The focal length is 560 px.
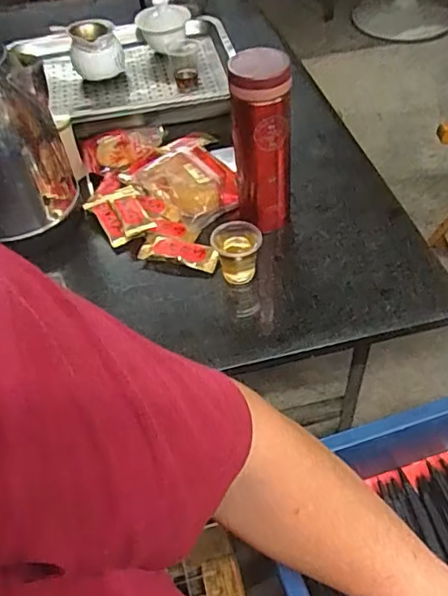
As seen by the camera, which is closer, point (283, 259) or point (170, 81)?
point (283, 259)

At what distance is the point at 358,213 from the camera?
2.227 feet

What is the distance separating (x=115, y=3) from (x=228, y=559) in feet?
3.670

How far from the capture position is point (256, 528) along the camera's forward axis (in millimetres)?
305

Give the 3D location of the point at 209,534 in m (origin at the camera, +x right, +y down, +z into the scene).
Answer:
(-0.013, 0.208, 0.482)

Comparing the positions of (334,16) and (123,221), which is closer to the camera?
(123,221)

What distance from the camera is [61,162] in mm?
725

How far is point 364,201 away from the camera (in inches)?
27.04

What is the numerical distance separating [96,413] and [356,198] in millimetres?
555

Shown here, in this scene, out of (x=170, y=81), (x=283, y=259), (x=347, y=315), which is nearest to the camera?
(x=347, y=315)

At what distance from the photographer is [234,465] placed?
0.910 feet

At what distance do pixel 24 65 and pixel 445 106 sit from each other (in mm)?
1405

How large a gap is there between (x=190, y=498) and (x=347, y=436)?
0.221 meters

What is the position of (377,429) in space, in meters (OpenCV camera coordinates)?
(0.124, 0.106, 0.447)

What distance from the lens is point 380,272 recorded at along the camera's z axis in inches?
23.84

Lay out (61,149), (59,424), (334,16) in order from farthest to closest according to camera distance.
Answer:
(334,16), (61,149), (59,424)

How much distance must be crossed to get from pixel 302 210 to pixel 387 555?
1.496 feet

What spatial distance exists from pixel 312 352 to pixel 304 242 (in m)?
0.148

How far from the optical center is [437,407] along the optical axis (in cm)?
45.5

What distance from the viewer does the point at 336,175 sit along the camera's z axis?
0.723 m

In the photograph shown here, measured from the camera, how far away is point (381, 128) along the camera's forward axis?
1674mm

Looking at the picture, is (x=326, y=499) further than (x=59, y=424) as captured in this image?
Yes

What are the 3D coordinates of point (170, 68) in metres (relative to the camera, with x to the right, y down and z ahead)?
(-0.080, -0.345, 0.881)
